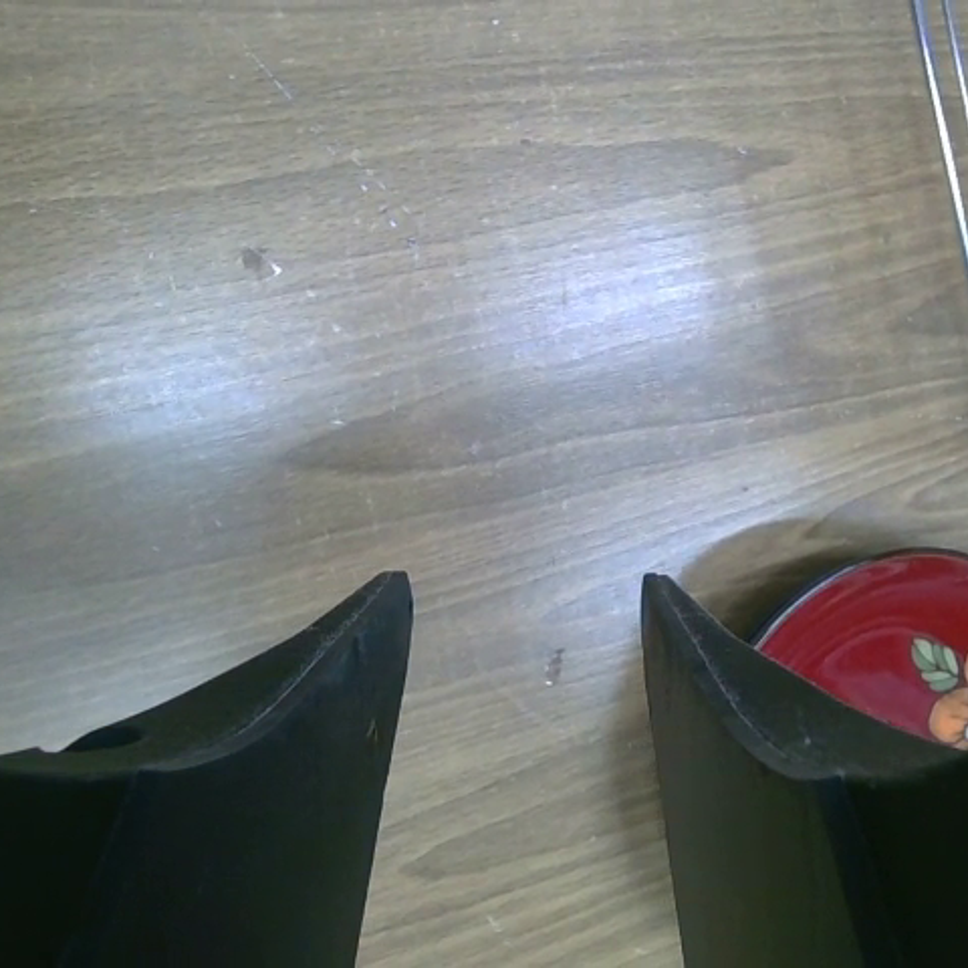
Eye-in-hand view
How far left/right must the TCP travel to sit in line with the plate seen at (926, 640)? Measure in inches. A rough figure will do. Format: JSON Positive means right.
Answer: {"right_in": 5}
Does the TCP fall short of the plate after 1 in along its heading? Format: JSON
Answer: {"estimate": true}
